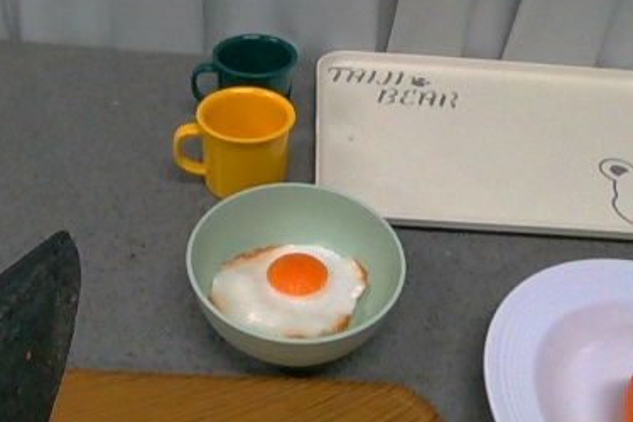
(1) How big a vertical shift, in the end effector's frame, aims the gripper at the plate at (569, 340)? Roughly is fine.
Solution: 10 in down
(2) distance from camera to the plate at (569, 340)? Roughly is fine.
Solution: 16 in
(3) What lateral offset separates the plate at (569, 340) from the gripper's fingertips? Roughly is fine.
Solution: 6 in right
